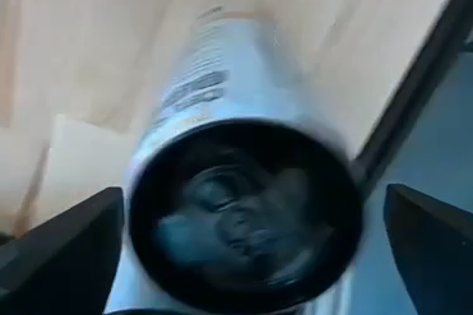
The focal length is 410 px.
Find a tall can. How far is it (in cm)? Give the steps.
Location: (245, 203)
Endpoints: (195, 307), (299, 89)
Size in pixels = √((299 - 195)² + (307 - 89)²) = 242 px
Physical size ≈ 6.3 cm
Distance = focal length · physical size / size in pixels = 410 · 6.3 / 242 = 10.7 cm
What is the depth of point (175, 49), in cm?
24.2
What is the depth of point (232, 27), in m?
0.178
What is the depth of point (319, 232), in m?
0.107
